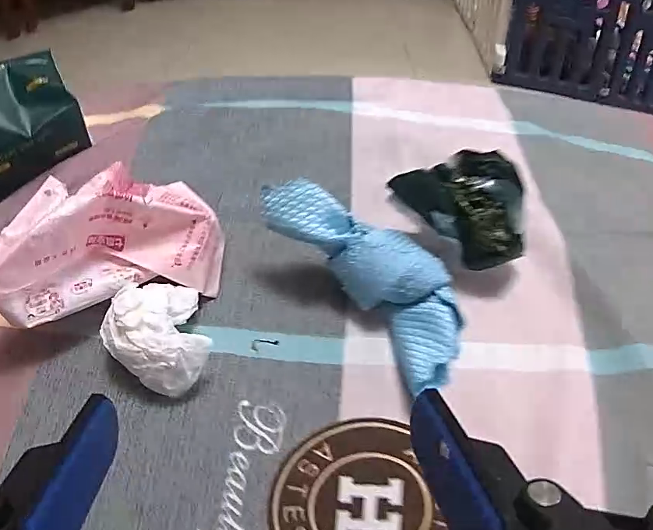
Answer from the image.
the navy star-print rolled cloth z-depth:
No navy star-print rolled cloth in this image.
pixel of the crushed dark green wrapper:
column 475, row 213
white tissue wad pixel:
column 155, row 342
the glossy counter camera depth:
Not visible.
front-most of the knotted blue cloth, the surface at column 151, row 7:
The knotted blue cloth.
